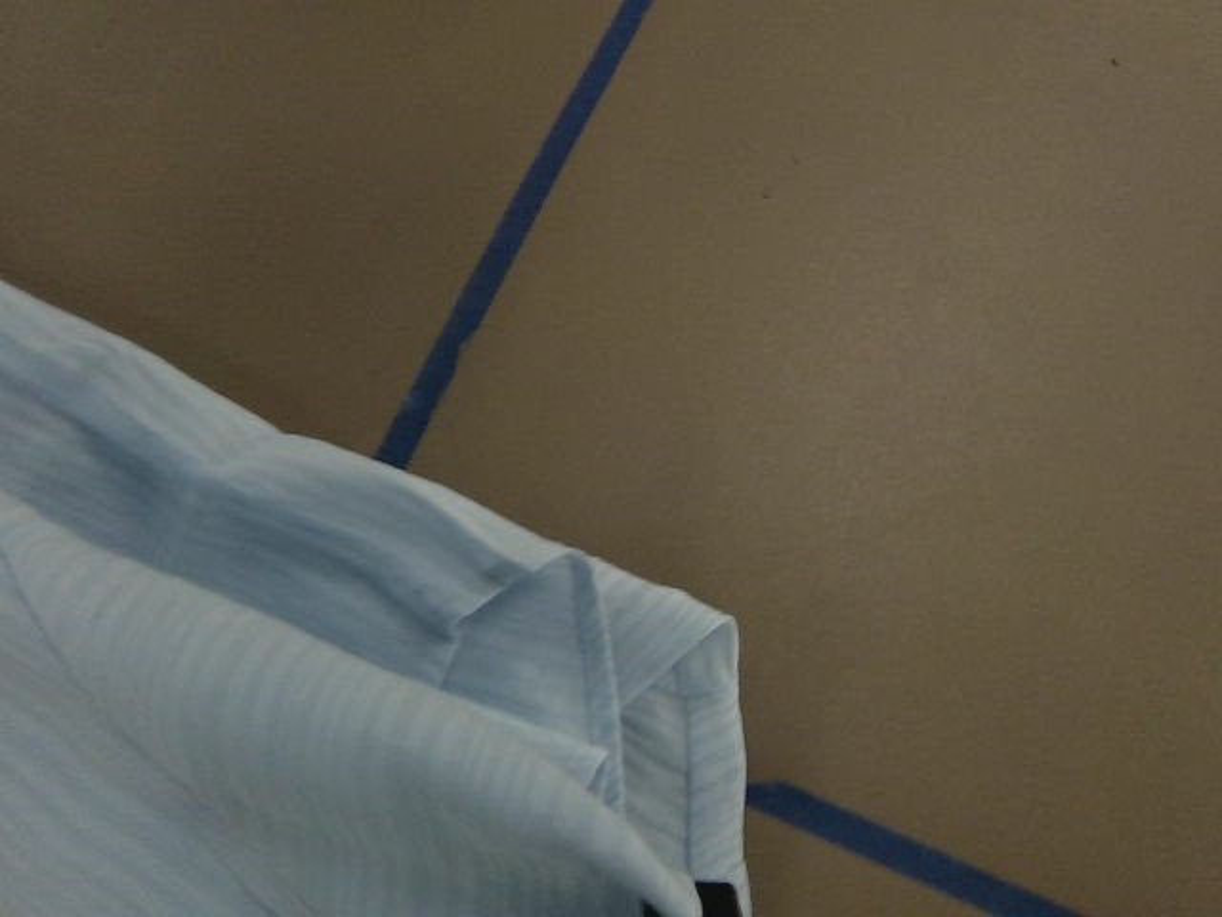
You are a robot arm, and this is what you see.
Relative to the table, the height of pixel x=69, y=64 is 0.00 m.
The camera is 0.25 m above the table.
